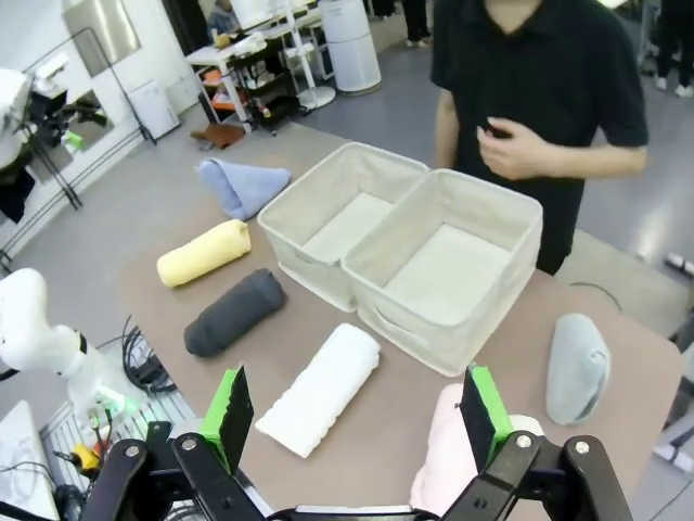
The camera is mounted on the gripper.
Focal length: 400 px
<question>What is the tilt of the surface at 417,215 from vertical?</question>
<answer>Around 3°.</answer>
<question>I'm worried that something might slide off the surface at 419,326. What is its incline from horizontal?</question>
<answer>Around 89°.</answer>
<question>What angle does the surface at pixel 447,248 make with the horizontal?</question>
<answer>Around 1°.</answer>
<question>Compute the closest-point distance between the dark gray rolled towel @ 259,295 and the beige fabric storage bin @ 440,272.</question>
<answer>Around 14 cm.</answer>
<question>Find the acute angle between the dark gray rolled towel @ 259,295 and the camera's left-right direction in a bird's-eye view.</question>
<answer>Around 41°.</answer>
